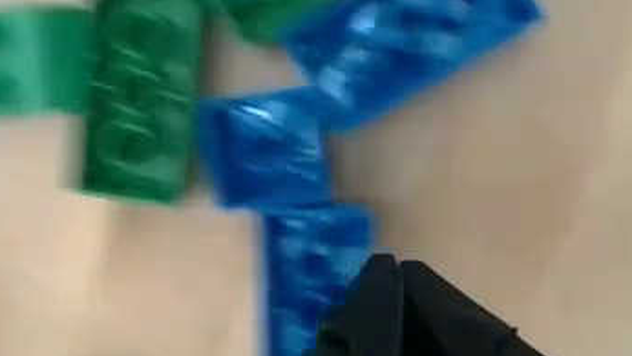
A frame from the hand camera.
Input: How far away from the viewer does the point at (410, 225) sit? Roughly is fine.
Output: Roughly 19 centimetres
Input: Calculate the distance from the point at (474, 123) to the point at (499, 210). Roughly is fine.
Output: Roughly 3 centimetres
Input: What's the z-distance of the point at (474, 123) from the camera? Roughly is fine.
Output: Roughly 18 centimetres
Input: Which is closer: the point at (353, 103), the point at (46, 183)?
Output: The point at (353, 103)
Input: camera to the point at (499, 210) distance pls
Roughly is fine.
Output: Roughly 18 centimetres
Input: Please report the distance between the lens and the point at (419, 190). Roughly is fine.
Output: Roughly 18 centimetres
